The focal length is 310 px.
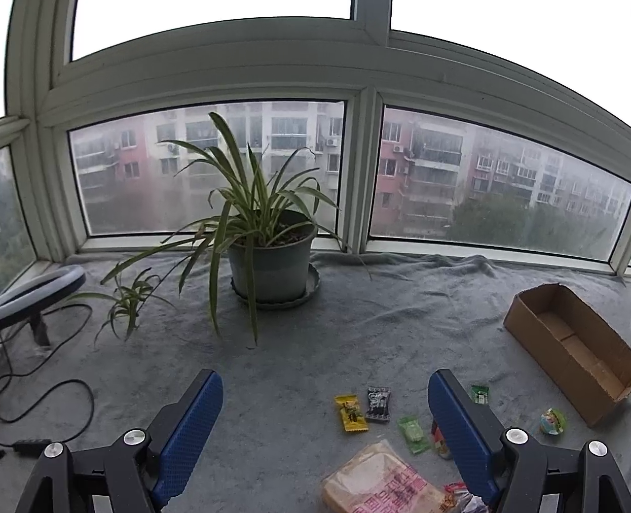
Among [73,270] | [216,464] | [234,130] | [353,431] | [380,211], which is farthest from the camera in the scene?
[380,211]

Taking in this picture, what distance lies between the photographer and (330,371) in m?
0.381

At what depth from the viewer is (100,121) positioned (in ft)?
1.662

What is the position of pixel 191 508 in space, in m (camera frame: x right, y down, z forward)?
(-0.124, 0.237, 0.209)

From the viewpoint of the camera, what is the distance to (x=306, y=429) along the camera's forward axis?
0.305 m

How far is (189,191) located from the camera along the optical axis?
62.2 cm

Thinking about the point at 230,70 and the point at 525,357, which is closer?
the point at 525,357

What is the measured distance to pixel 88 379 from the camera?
1.075ft

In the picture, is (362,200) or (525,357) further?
(362,200)

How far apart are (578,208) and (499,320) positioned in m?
0.472

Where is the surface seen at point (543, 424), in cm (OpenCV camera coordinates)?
(28.6, 20.2, 27.0)

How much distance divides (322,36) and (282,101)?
149 mm

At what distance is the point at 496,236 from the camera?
2.173 ft

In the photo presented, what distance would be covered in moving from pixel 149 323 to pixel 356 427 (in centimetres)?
34.9

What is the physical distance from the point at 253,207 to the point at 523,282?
0.585m

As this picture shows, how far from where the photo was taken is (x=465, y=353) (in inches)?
16.03

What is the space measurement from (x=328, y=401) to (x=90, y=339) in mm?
383

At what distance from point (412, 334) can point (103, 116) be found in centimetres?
72.0

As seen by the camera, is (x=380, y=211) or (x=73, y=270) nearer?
(x=73, y=270)

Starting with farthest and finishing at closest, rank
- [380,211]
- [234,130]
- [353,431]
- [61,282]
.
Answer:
[380,211]
[234,130]
[61,282]
[353,431]

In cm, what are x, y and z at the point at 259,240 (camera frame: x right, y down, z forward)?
(-8.2, -2.4, 45.3)

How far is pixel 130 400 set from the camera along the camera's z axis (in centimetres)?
31.2

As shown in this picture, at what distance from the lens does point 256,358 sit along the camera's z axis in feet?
1.292
